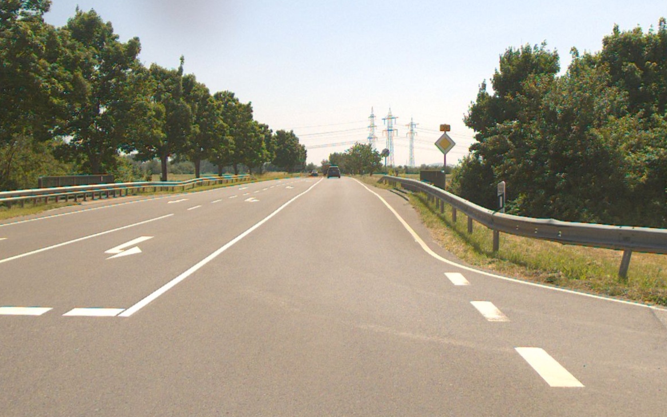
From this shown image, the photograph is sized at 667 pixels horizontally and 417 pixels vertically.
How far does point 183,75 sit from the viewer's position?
69390 mm

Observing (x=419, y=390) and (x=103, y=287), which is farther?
(x=103, y=287)

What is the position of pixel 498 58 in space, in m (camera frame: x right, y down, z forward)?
(10.16, -8.81, 56.15)

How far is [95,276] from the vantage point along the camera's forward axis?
13130 mm

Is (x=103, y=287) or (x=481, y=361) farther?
(x=103, y=287)

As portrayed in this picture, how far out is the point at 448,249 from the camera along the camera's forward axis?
58.2ft

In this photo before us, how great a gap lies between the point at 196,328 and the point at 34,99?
29.5m

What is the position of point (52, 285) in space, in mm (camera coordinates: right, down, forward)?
(-3633, 946, 12079)

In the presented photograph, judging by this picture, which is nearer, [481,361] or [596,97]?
[481,361]

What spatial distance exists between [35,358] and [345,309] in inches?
153

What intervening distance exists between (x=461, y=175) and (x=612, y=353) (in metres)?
51.2

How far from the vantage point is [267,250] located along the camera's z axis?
57.5 ft

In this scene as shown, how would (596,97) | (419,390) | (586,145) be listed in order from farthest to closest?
(596,97), (586,145), (419,390)

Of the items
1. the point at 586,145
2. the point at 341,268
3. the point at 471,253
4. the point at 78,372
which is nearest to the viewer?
the point at 78,372

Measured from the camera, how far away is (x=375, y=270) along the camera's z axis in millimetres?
14228

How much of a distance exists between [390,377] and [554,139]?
1222 inches

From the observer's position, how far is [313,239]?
19951 millimetres

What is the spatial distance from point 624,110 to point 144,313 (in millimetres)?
31993

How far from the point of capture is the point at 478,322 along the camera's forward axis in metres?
9.40

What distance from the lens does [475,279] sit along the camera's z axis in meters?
13.2

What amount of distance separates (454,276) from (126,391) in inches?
308

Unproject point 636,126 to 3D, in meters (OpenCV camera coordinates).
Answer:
(12.37, -3.18, 37.39)

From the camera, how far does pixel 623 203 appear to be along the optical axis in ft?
113
